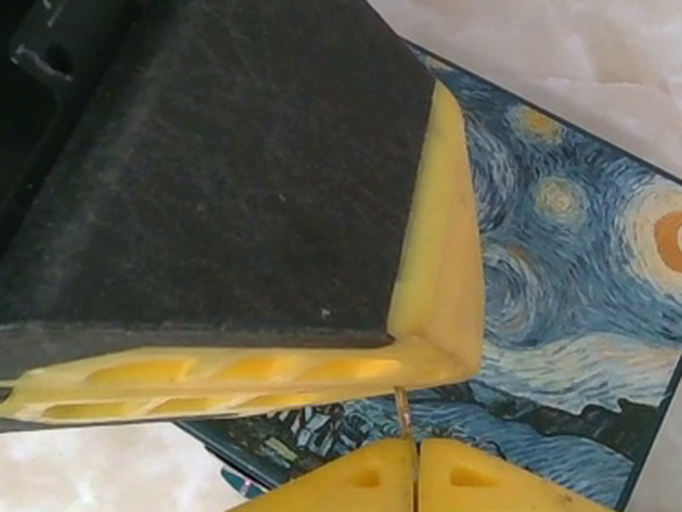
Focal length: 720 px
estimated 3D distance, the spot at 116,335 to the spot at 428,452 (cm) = 4.2
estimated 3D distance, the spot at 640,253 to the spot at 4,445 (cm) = 21.7
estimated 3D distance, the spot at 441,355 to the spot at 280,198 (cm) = 2.8
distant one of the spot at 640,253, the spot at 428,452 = spot at 640,253
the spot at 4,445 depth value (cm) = 26.0
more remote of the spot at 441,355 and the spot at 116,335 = spot at 441,355
